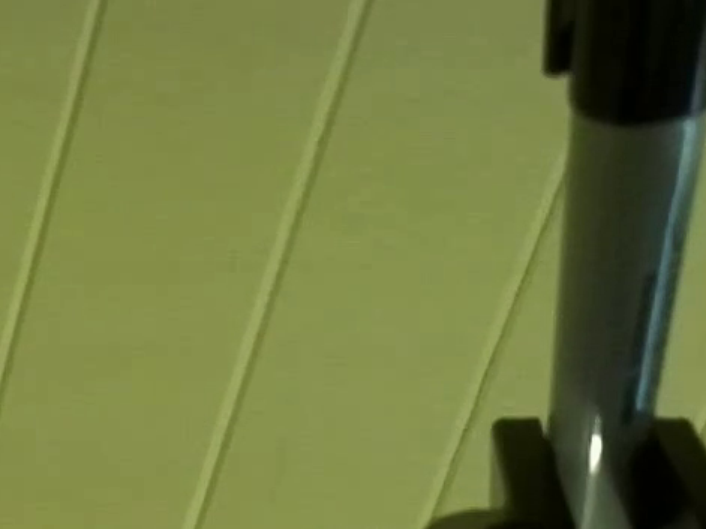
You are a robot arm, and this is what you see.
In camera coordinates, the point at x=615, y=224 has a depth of 13.6 cm.
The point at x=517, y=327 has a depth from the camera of 38.6 cm.
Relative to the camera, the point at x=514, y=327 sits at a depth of 38.6 cm.
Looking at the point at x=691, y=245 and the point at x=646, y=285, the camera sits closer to the point at x=646, y=285.
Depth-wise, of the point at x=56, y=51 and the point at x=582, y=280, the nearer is the point at x=582, y=280.
